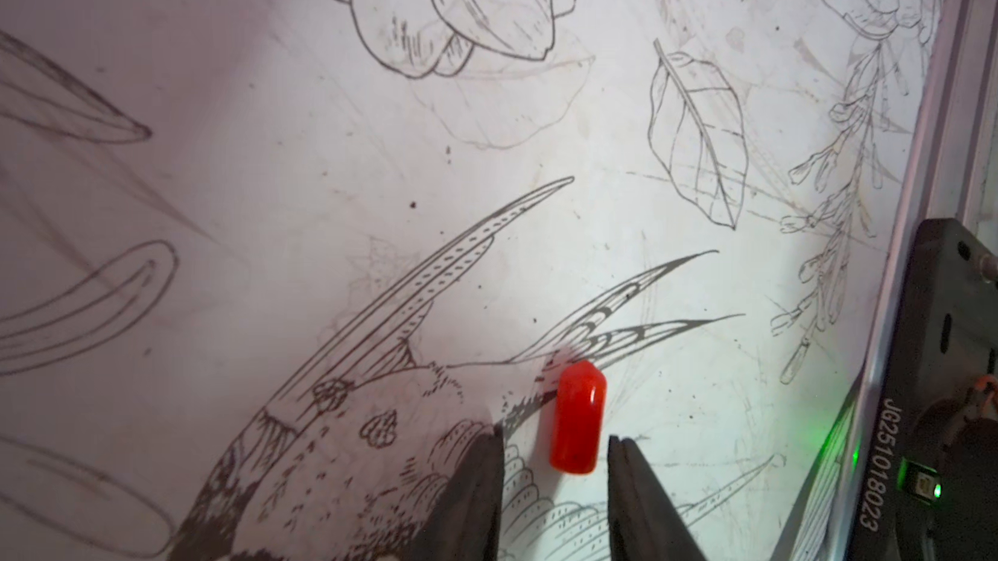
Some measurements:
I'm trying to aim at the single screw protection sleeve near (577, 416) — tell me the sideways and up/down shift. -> right 0.5 cm; up 0.5 cm
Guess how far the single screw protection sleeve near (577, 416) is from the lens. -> 9.9 cm
